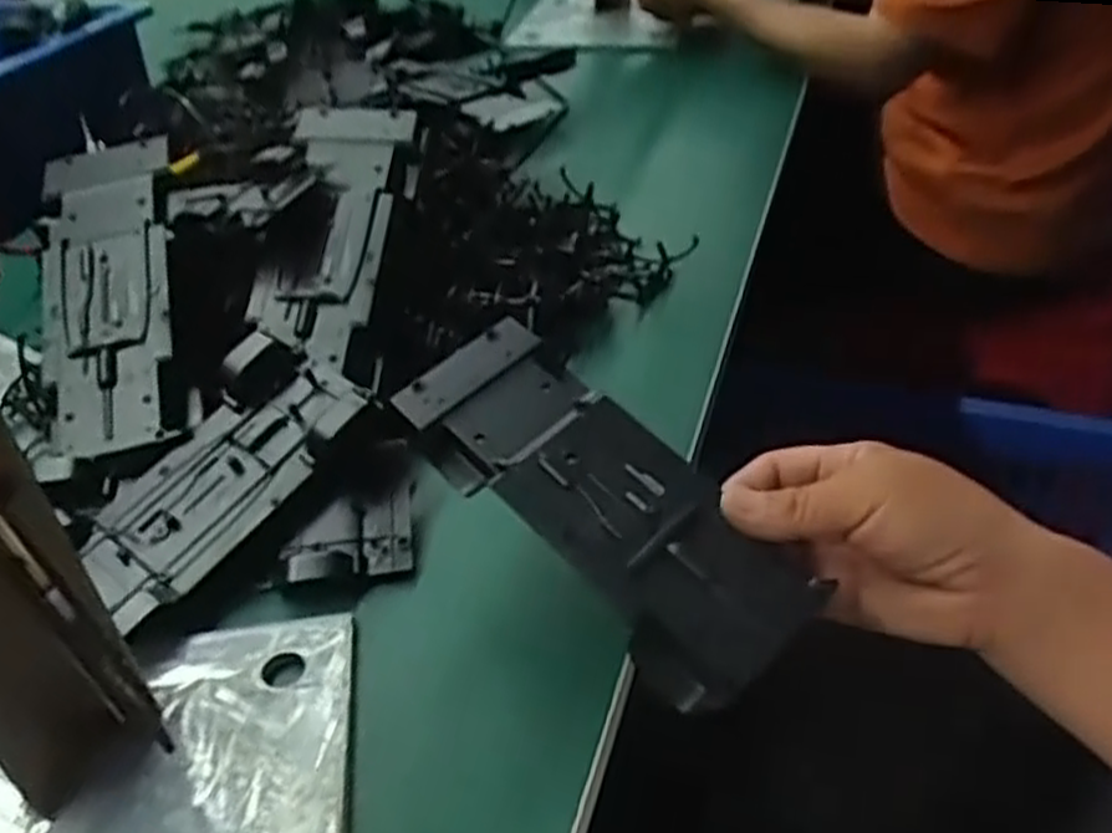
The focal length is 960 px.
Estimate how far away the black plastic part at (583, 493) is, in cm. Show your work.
Edges: (454, 353), (768, 667)
Real size ≈ 18.8 cm
Apparent size = √((768 - 454)² + (667 - 353)²) = 444 px
Depth = focal length × real size / apparent size = 960 × 18.8 / 444 = 40.6 cm
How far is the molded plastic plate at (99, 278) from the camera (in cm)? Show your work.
Edges: (101, 150), (107, 454)
Real size ≈ 16.4 cm
Apparent size = √((107 - 101)² + (454 - 150)²) = 304 px
Depth = focal length × real size / apparent size = 960 × 16.4 / 304 = 51.8 cm
